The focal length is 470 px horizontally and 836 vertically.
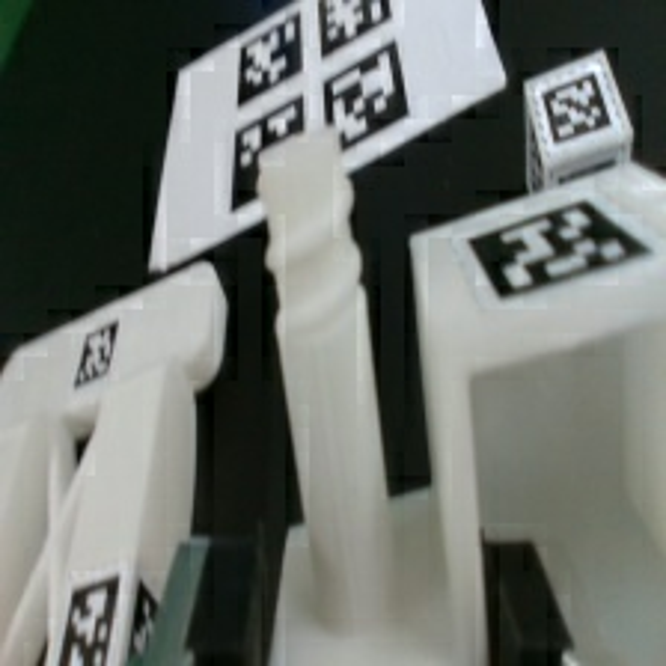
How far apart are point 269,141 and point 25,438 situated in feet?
0.52

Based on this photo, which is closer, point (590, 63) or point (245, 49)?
point (590, 63)

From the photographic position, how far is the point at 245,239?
26.5 cm

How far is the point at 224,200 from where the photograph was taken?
28.6 centimetres

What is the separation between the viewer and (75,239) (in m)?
0.33

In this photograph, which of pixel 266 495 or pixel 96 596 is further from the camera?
pixel 266 495

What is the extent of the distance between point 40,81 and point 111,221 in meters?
0.23

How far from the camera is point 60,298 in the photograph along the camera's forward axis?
0.30 meters

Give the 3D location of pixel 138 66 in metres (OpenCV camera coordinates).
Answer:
(-0.171, -0.125, 0.403)

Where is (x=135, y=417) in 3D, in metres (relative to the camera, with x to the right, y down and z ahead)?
(-0.082, 0.021, 0.192)

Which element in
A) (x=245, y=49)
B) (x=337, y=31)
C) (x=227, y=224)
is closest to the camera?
(x=227, y=224)

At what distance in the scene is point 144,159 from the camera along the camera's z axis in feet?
1.11

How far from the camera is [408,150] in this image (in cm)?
25.0

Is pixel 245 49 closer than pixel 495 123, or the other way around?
pixel 495 123

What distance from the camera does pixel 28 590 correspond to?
186 millimetres

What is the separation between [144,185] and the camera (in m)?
0.32

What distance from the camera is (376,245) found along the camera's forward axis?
0.756ft

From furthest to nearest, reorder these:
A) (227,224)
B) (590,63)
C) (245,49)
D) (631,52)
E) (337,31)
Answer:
1. (245,49)
2. (337,31)
3. (227,224)
4. (631,52)
5. (590,63)

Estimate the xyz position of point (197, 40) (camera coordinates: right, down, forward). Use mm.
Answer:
(-115, -133, 387)

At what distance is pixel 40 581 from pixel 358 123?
199 mm

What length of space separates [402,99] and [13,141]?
37.3 cm

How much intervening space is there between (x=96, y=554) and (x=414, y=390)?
125mm

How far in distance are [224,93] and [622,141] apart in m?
0.26
